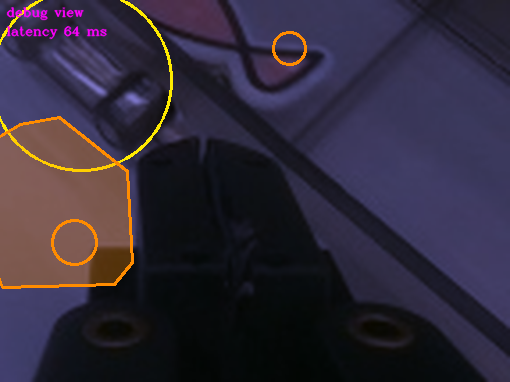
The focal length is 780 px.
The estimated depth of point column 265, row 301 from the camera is 7.5 centimetres.
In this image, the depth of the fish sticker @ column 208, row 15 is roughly 15.8 centimetres.
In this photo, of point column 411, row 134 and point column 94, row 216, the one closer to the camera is point column 94, row 216.
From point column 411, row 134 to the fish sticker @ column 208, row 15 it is 4.7 centimetres.
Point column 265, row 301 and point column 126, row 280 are 1.7 centimetres apart.
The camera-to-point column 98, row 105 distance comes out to 13.0 centimetres.
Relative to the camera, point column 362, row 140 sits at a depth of 15.7 centimetres.
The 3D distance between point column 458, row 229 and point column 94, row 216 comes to 6.8 centimetres.
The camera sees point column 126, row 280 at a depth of 8.4 centimetres.
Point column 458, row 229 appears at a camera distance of 15.4 centimetres.
